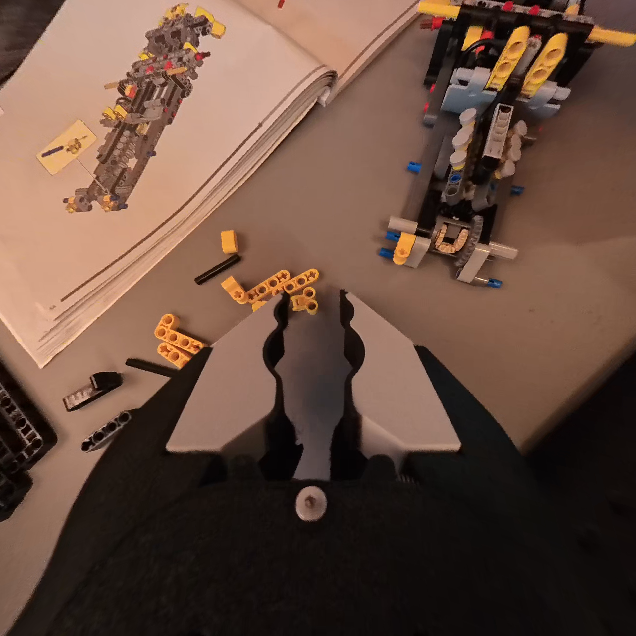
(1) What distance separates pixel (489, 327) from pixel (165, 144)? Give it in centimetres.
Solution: It comes to 24.5 cm.
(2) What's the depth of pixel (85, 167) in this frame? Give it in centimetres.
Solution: Approximately 19.0 cm.
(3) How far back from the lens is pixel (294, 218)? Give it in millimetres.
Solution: Approximately 178 mm.
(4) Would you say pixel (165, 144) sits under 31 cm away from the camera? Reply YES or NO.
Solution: YES
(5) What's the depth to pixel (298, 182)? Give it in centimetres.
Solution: 18.4 cm from the camera.
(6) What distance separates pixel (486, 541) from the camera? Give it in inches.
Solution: 1.8 in from the camera.
